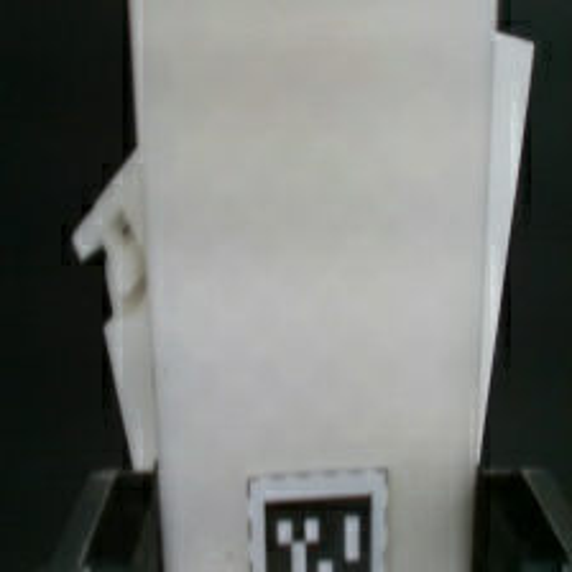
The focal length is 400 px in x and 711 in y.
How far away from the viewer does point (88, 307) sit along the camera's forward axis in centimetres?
23.8

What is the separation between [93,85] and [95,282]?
6.3 centimetres

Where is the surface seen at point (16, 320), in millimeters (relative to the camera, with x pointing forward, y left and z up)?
(238, 161, -13)

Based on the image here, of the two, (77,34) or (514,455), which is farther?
(514,455)

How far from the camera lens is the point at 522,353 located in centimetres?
24.8

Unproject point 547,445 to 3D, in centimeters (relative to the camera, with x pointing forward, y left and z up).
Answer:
(25.6, -16.3, -5.8)

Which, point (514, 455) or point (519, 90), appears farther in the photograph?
point (514, 455)

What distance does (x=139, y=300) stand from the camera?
0.238 m

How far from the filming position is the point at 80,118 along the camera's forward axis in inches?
8.86

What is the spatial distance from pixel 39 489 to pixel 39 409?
3.0cm

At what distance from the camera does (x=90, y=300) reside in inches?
9.36

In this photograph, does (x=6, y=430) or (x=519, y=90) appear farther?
(x=6, y=430)

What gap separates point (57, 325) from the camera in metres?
0.239

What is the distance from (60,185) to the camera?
229 mm

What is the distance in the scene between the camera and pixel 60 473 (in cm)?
25.1

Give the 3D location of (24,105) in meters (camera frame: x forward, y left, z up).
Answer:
(0.223, 0.147, 0.054)

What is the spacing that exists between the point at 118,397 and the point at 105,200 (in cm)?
6.7

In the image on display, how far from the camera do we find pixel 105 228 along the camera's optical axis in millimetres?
233

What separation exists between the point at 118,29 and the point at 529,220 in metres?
0.241

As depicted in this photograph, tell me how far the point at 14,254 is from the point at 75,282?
1.40 inches

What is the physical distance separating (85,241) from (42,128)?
0.041 metres
